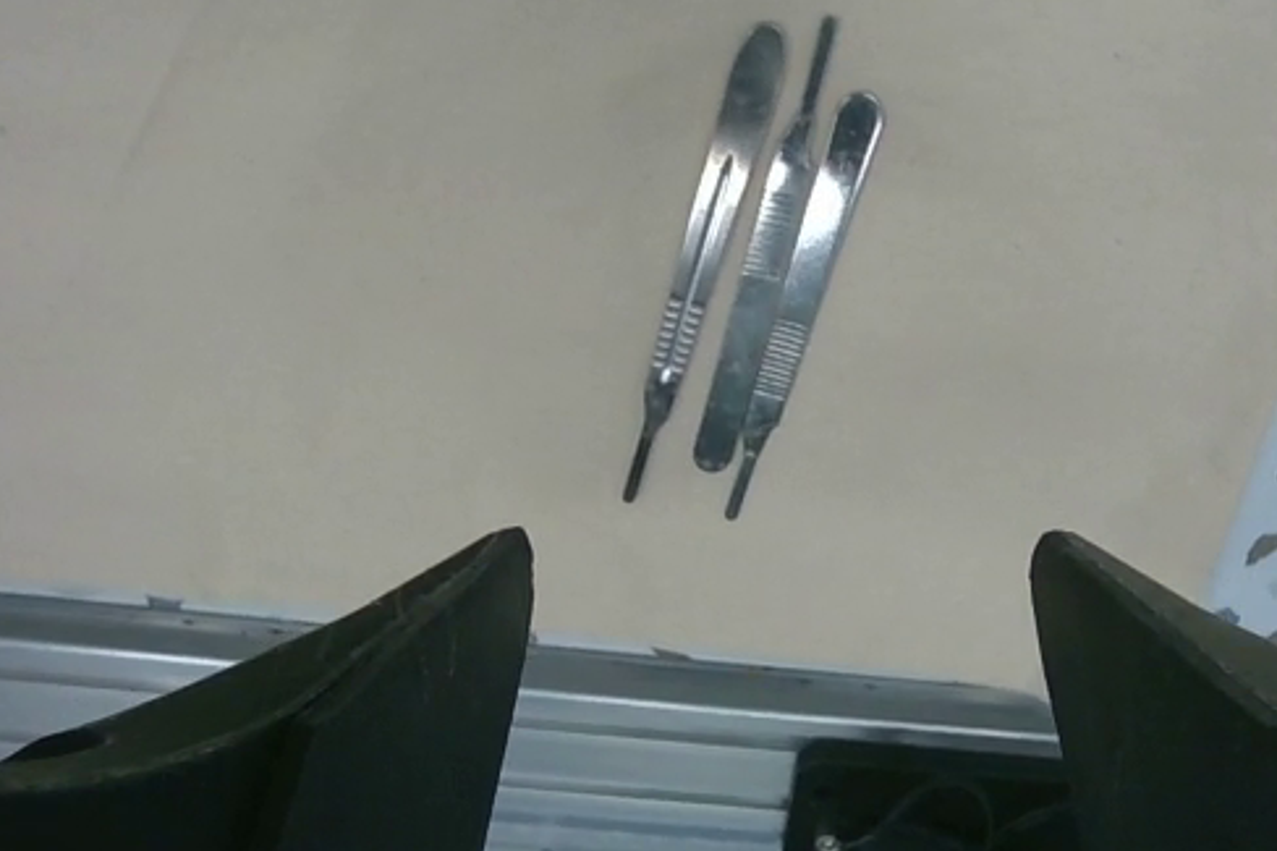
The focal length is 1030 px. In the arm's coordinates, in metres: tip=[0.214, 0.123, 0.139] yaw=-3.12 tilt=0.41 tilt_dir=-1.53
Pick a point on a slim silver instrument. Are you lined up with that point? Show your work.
Slim silver instrument: at (754, 82)
Where the gripper would land: (791, 273)
Offset right in the picture: about -0.008 m
Offset up in the picture: about 0.048 m
Picture right, in the arm's axes = (cos(yaw), sin(yaw)) = (cos(-3.12), sin(-3.12)) = (-1.000, -0.022)
Picture up, in the arm's axes = (-sin(yaw), cos(yaw)) = (0.022, -1.000)
Move = offset right * picture right + offset up * picture up = -0.008 * (-1.000, -0.022) + 0.048 * (0.022, -1.000) = (0.009, -0.048) m
Target = tip + move = (0.214, 0.123) + (0.009, -0.048) = (0.223, 0.075) m
Distance to move = sqrt(0.009^2 + (-0.048)^2) = 0.049 m
Lined up (within 0.02 m)? 0.049 >= 0.02, so no
